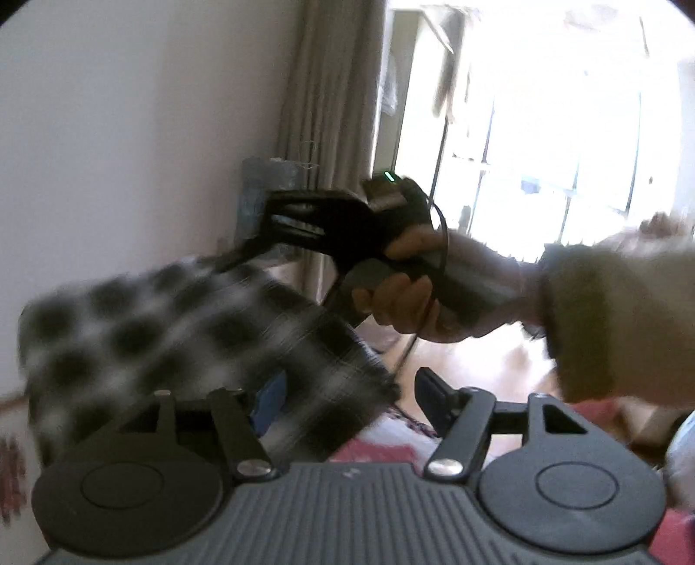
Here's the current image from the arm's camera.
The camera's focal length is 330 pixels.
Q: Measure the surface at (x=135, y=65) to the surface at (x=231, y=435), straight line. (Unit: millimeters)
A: 1159
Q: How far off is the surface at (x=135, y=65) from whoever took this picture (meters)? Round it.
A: 0.65
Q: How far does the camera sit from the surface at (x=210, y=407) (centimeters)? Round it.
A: 8
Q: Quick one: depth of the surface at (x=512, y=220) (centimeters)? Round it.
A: 244
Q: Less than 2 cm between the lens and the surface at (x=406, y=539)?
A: no
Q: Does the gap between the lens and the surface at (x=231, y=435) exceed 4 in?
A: no
